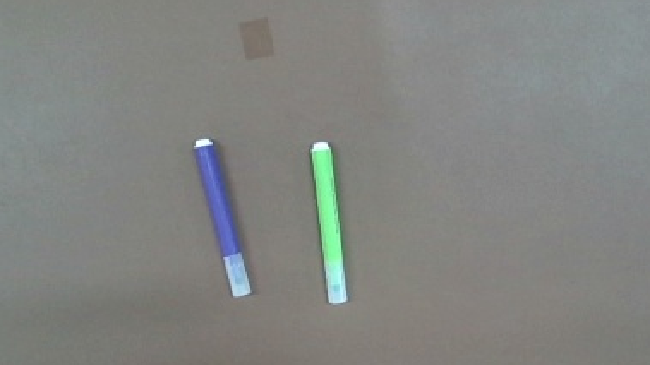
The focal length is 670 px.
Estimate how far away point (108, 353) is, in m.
0.567
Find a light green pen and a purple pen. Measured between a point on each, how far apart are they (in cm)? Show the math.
Light green pen: at (321, 151), depth ≈ 53.5 cm
Purple pen: at (211, 173), depth ≈ 53.9 cm
Gap across the image ≈ 9.1 cm
Depth gap = 53.9 − 53.5 = 0.4 cm
Distance = √(gap across the image² + depth gap²) = √(9.1² + 0.4²) = 9.1 cm
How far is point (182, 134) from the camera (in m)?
0.544
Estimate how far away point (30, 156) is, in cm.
54.8
